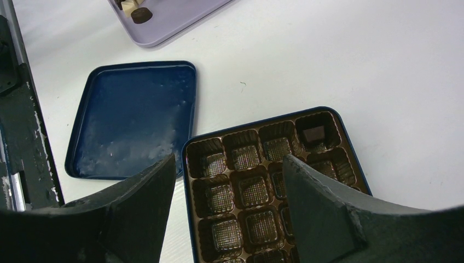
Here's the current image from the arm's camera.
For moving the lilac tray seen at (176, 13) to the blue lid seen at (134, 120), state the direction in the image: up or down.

Down

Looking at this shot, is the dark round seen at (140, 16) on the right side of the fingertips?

No

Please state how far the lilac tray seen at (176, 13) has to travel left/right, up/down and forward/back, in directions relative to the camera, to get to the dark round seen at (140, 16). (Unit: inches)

Left 2.4 in / down 0.3 in / back 0.2 in

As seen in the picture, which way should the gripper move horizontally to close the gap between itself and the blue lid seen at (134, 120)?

Left

